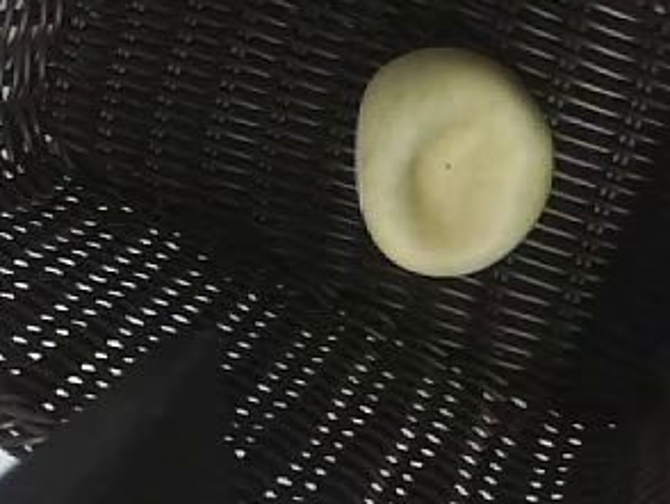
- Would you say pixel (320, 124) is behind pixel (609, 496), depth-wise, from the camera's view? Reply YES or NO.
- YES
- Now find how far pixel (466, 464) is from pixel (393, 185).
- Roughly 3.2 inches
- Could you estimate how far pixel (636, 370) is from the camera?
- Roughly 13.5 inches
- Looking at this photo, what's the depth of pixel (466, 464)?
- Roughly 13.1 inches
